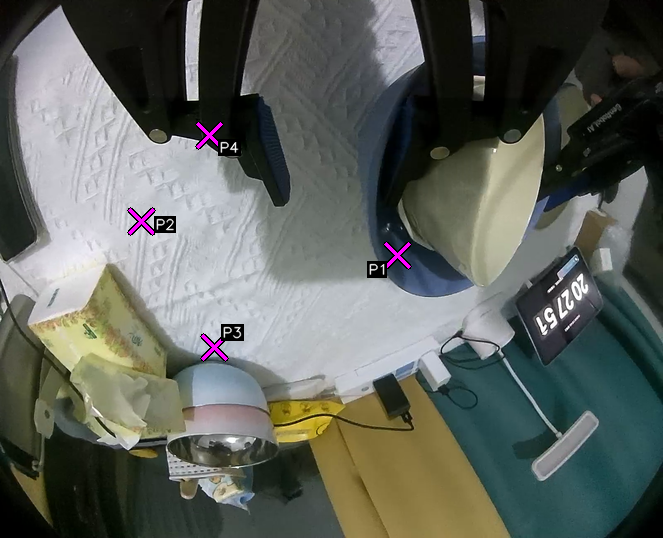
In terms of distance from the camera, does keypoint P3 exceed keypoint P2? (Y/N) Y
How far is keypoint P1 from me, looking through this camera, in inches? 5.8 inches
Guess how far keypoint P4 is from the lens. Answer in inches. 2.6 inches
